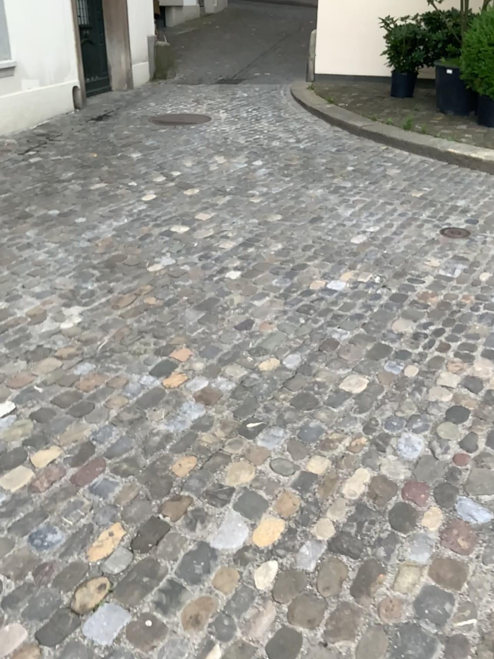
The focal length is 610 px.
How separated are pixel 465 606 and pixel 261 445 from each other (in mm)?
815

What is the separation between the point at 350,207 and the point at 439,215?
0.60 meters

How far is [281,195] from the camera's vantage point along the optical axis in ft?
14.7

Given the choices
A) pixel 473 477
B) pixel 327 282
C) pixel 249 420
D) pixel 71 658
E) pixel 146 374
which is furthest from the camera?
pixel 327 282

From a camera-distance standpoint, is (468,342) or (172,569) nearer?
(172,569)

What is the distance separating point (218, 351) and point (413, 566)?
125 centimetres

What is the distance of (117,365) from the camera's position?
2.54 metres

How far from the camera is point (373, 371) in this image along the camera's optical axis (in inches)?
99.2

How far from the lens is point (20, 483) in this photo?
1961 millimetres

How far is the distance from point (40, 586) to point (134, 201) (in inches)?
126

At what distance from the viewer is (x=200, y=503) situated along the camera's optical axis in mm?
1887

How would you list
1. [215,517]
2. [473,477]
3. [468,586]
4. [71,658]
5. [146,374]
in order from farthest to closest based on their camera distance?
1. [146,374]
2. [473,477]
3. [215,517]
4. [468,586]
5. [71,658]

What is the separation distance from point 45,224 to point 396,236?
88.4 inches

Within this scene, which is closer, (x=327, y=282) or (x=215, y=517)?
(x=215, y=517)

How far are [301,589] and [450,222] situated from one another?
3.04 meters

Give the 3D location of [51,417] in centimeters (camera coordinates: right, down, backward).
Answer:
(-71, 32, -225)

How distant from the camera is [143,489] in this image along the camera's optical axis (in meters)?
1.94

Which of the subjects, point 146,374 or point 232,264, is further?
point 232,264

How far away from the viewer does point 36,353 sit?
2.63 meters

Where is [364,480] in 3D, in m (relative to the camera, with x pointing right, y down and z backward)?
(0.38, 0.48, -1.97)

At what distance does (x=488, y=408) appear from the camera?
7.53ft

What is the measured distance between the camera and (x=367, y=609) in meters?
1.56

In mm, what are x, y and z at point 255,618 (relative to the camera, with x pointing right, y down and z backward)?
(21, 724, -1547)
